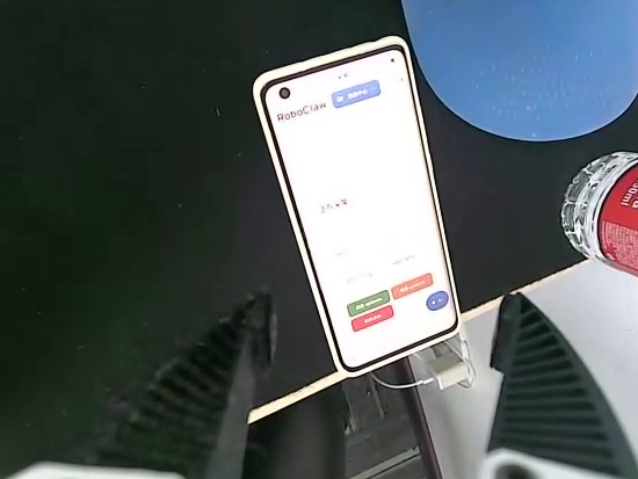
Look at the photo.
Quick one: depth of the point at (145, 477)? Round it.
approx. 8 cm
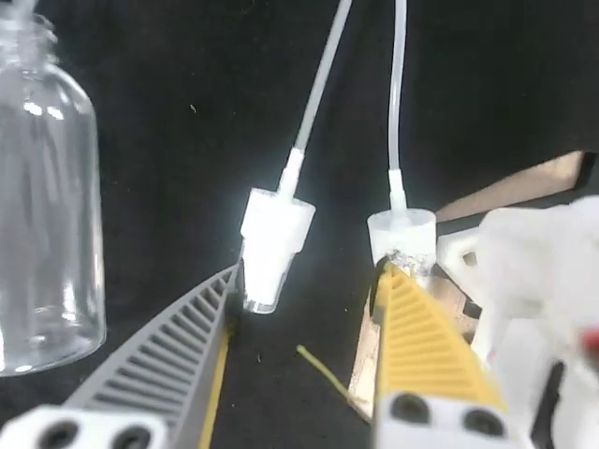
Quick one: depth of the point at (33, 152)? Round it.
approx. 17 cm
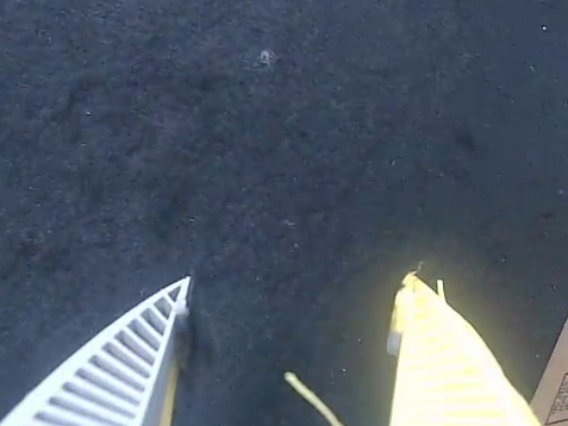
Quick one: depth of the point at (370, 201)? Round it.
approx. 22 cm
